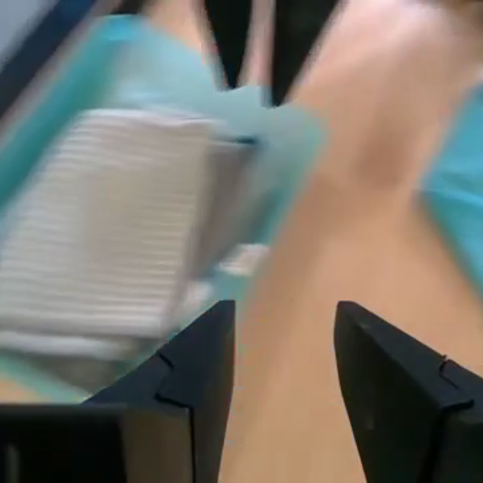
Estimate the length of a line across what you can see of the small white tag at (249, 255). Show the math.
Actual size ≈ 2.7 cm
Endpoints: (231, 274), (261, 244)
Size in pixels = √((261 - 231)² + (274 - 244)²) = 42 px
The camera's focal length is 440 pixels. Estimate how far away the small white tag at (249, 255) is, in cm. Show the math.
Depth = focal length · actual size / size in pixels = 440 · 2.7 / 42 = 28.3 cm
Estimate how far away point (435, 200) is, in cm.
40.5
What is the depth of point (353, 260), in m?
0.371
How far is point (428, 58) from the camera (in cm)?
46.2
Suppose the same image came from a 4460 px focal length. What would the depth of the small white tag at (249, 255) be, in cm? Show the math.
Depth = focal length · actual size / size in pixels = 4460 · 2.7 / 42 = 286.7 cm
